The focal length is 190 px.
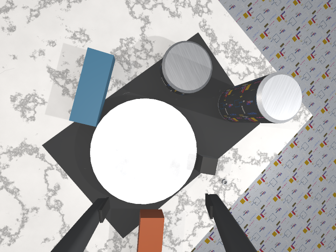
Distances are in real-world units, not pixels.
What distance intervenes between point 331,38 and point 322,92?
0.407 m

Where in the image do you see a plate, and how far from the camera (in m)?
(143, 151), 0.336 m

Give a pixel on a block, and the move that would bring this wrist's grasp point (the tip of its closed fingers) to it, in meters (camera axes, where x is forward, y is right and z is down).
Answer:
(92, 87), offset (0.167, -0.109, -0.109)

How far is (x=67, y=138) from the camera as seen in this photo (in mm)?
319

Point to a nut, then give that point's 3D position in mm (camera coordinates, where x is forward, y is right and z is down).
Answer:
(226, 181), at (367, 109, 105)

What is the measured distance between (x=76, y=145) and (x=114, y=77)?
0.129 metres

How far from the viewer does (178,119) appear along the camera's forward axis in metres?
0.335

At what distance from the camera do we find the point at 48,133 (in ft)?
1.030

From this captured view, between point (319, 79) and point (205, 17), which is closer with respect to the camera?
point (205, 17)

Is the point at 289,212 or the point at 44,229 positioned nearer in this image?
the point at 44,229

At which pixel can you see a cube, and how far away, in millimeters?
[206,165], 331 millimeters

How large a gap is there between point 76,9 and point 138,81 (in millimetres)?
150

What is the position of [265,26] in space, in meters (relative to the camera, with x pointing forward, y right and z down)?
(1.340, 0.672, -0.685)

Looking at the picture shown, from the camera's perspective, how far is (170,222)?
13.89 inches

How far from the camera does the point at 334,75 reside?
4.741 feet

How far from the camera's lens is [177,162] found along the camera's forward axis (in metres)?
0.343

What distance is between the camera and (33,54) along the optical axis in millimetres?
307

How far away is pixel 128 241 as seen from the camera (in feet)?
1.118

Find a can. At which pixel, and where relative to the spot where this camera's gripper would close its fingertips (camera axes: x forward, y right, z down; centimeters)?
(262, 100), offset (11.0, 12.5, -8.2)

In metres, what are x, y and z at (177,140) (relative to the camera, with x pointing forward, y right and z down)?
(0.342, 0.016, 0.025)

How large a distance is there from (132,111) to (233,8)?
52.28 inches

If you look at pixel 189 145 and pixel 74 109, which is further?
pixel 189 145
